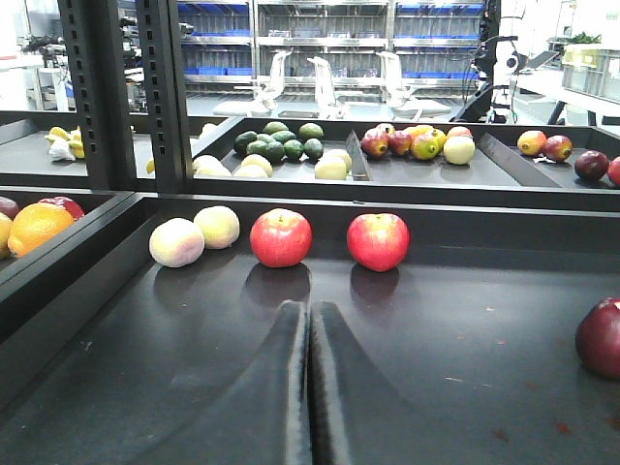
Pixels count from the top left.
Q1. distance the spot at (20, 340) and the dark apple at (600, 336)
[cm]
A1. approx. 61.1 centimeters

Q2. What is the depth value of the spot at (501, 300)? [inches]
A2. approx. 26.7 inches

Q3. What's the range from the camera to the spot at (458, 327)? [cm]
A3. approx. 61.4 centimeters

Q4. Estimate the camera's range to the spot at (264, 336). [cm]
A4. approx. 59.5 centimeters

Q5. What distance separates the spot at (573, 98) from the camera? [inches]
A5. approx. 89.7 inches

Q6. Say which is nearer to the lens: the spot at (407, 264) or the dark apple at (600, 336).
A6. the dark apple at (600, 336)

